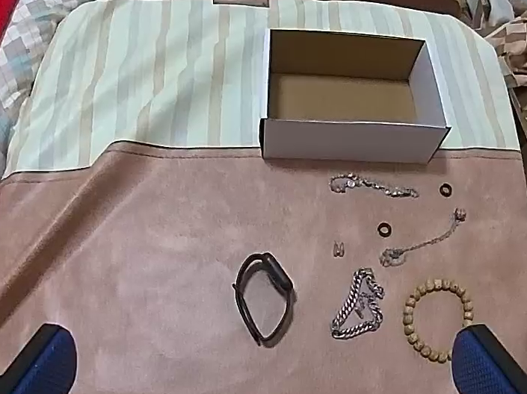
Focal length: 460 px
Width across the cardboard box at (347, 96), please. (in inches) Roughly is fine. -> 8 inches.
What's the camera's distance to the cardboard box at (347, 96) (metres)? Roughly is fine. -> 0.51 metres.
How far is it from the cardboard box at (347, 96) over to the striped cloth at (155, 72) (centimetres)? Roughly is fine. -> 22 centimetres.
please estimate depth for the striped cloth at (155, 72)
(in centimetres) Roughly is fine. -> 52 centimetres.
